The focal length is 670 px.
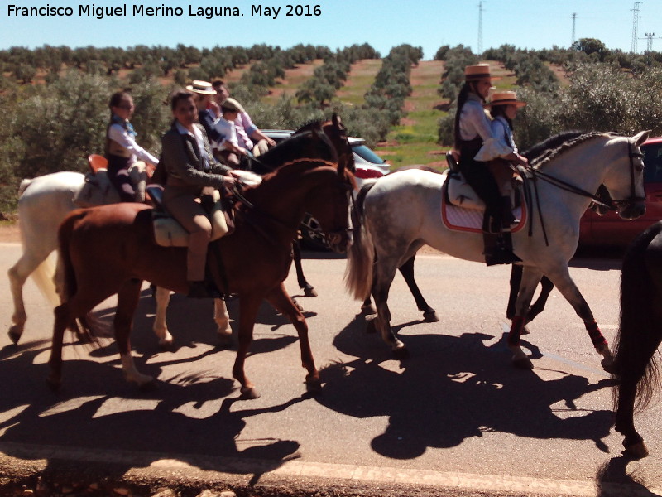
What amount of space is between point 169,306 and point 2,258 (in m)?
4.71

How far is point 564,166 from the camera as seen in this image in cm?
686

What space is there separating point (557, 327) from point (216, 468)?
4705mm

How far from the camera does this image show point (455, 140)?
6.81 metres

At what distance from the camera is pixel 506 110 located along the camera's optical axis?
22.3ft

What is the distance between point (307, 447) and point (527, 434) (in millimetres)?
1713

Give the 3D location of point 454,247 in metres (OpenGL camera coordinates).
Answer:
(1.32, 0.01, -7.12)

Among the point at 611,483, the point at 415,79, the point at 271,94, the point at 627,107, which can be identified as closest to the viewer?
the point at 611,483

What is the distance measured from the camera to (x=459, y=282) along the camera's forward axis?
9.98m

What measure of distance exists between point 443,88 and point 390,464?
48522 mm

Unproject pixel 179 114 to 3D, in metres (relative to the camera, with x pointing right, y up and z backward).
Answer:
(-1.32, 1.17, -5.84)

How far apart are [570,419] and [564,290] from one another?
1.51 m

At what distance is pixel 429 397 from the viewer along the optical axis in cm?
596

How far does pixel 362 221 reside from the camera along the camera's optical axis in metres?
7.55

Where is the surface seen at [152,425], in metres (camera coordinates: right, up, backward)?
(-1.46, -1.45, -5.46)

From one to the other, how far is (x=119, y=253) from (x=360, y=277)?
2.60m

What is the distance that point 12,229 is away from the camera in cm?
1488

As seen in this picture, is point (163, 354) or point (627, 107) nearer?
point (163, 354)

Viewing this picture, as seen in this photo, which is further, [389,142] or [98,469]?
[389,142]

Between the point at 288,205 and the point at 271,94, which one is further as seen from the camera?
the point at 271,94

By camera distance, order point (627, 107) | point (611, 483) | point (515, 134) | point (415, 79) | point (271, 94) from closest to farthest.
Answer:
point (611, 483) < point (627, 107) < point (515, 134) < point (271, 94) < point (415, 79)

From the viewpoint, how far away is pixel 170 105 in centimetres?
609

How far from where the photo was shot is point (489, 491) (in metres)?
4.28
